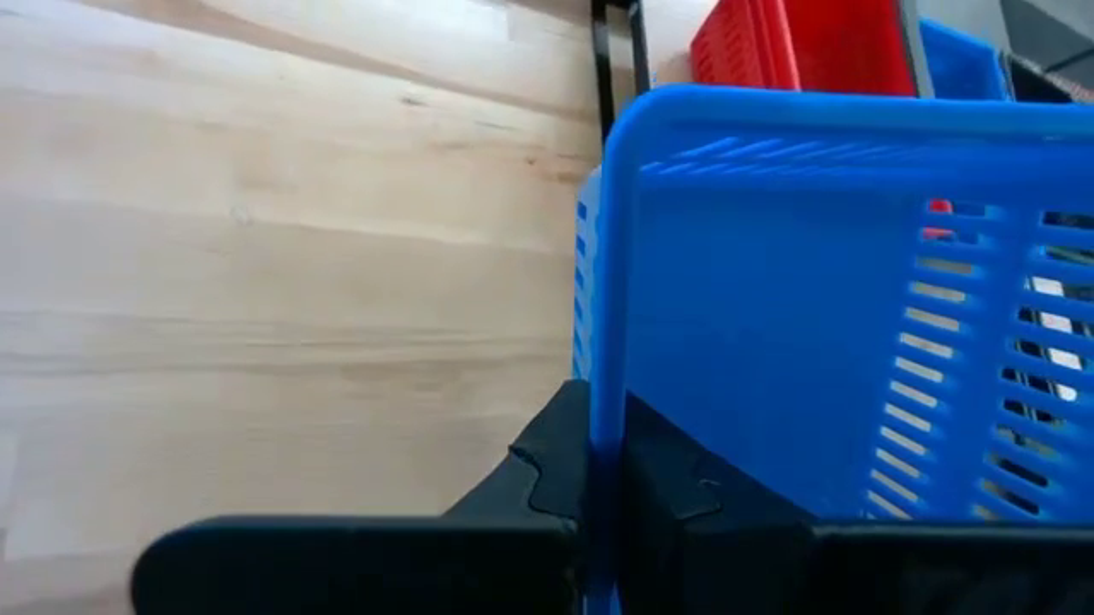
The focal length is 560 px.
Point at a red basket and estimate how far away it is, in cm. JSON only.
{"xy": [814, 45], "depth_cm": 34.8}
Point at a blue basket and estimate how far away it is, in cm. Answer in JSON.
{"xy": [857, 344], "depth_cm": 17.4}
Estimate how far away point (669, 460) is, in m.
0.07
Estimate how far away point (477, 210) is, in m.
0.31
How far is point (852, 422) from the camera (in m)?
0.18
